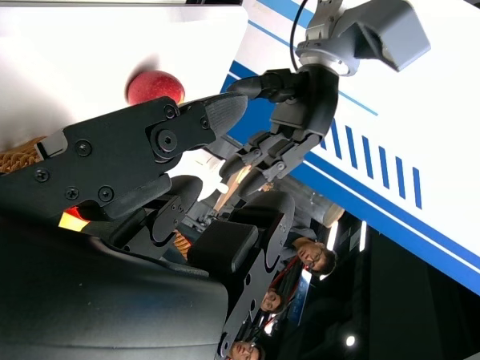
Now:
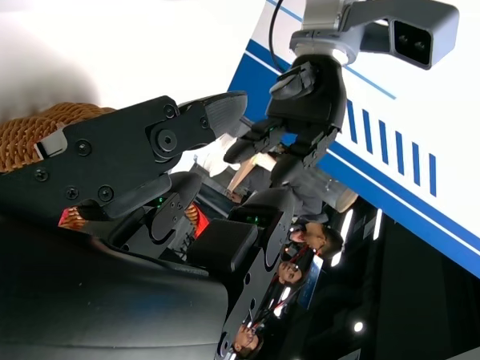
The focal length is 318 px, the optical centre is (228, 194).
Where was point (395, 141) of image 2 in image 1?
[379, 156]
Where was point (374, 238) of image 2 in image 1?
[360, 250]
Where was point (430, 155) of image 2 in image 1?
[414, 168]
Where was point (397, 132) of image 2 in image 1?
[380, 147]
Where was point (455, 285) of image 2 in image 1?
[442, 293]
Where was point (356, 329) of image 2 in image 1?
[349, 343]
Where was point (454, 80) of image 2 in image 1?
[432, 96]
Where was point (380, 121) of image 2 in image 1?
[363, 137]
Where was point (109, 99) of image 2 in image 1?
hidden
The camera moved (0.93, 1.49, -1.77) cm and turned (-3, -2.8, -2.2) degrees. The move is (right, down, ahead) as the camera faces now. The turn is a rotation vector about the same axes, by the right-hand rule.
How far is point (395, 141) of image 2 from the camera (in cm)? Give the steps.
Same point in image 1: (379, 156)
Lens distortion: small
With the camera's turn undone = (379, 156) rotated by (3, 2.8, 2.2) degrees = (401, 144)
Parallax in x = 401 − 395 = 6 px, too small to triangulate
Estimated depth ≈ 105.6 cm
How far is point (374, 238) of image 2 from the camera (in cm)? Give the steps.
Same point in image 1: (360, 250)
Lens distortion: small
With the camera's turn undone = (360, 250) rotated by (3, 2.8, 2.2) degrees = (375, 239)
Parallax in x = 375 − 374 = 1 px, too small to triangulate
Estimated depth ≈ 444.1 cm
